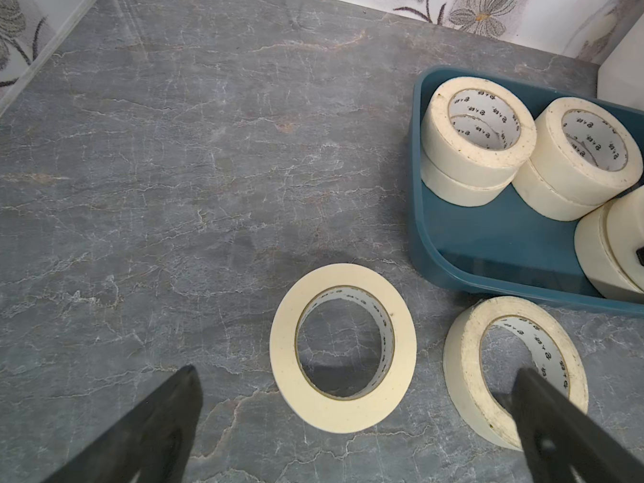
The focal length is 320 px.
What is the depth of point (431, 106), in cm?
33.5
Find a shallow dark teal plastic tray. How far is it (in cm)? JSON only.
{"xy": [489, 249], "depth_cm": 35.1}
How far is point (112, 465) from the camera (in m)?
0.07
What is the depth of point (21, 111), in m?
0.33
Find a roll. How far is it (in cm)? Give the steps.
Location: (346, 281)
Opposite edges: (269, 348), (416, 348)
Span in pixels = 416 - 269 = 147 px
Physical span: about 11.4 cm
Distance = focal length * physical span / span in pixels = 320 * 11.4 / 147 = 24.8 cm
